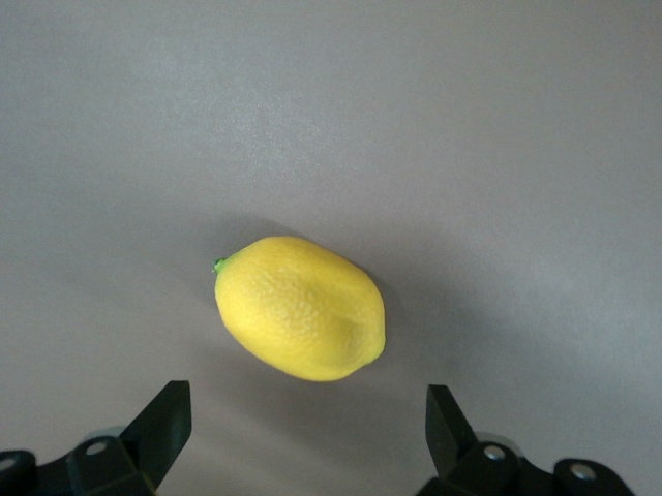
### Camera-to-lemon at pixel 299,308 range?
Somewhere near 17.8 centimetres.

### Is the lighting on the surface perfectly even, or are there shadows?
The lighting is uneven, with soft shadows on the surface and darker corners.

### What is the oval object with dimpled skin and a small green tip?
A lemon

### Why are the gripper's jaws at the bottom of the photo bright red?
They aren't red; the gripper's jaws are black.

